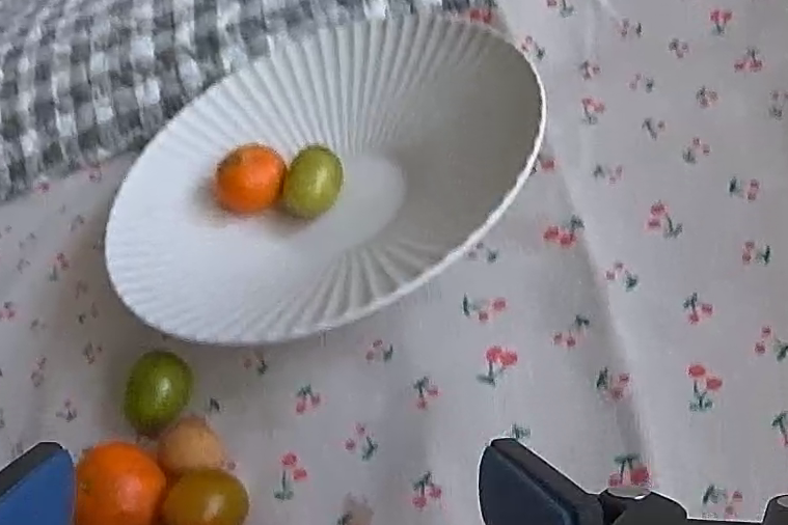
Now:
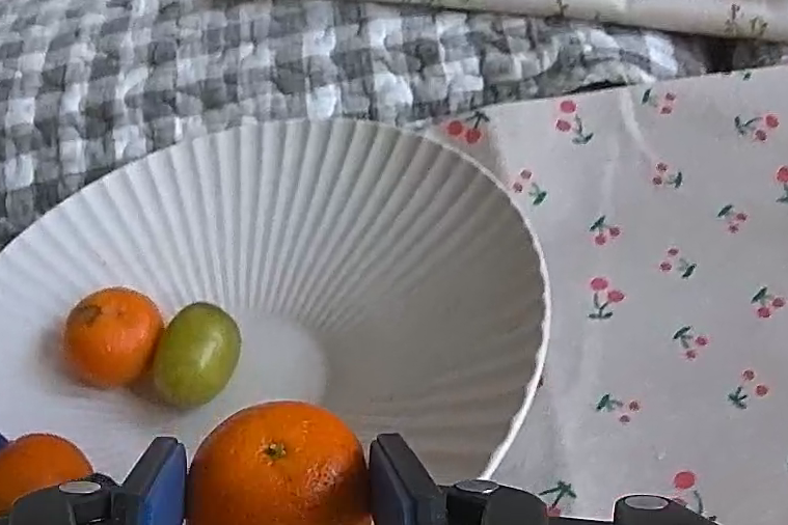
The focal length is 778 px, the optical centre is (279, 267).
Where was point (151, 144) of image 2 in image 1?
[251, 56]
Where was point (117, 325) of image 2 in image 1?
[254, 166]
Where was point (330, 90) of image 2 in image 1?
[380, 0]
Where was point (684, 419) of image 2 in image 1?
[653, 173]
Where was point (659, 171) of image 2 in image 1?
[625, 26]
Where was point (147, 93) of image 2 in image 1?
[242, 22]
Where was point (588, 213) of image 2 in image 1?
[576, 59]
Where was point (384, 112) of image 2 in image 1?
[422, 9]
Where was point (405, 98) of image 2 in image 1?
out of view
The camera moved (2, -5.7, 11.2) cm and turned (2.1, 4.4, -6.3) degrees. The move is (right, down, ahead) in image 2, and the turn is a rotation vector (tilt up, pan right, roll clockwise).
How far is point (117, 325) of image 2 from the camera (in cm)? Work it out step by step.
In image 1: (254, 166)
Lens distortion: small
Without the rotation = (254, 166) rotated by (-2.1, -4.4, 6.3) degrees = (204, 189)
Disparity in y = 189 - 325 = -136 px
Pixels from centre = 189 - 267 = -78 px
Depth = (focal length * move down - pixels from centre * move ahead) / disparity = (778 * (-5.7) - (-78) * 11.2) / (-136) = (-4434.6 - (-873.6)) / (-136) = -3561 / (-136) = 26.2 cm
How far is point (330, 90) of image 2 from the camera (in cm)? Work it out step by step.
In image 1: (380, 0)
Lens distortion: too large to triangulate
Estimated depth ~ 33.1 cm
